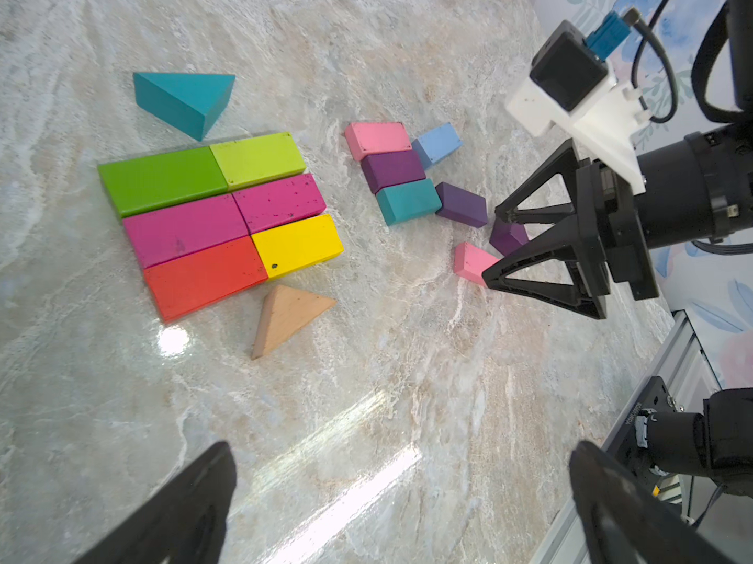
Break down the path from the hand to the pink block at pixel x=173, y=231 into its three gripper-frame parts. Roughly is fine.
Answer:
Left: 13 cm; up: 1 cm; forward: 13 cm
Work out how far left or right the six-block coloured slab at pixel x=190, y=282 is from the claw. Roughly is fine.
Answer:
Left: 12 cm
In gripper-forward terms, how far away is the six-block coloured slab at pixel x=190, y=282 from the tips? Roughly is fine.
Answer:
11 cm
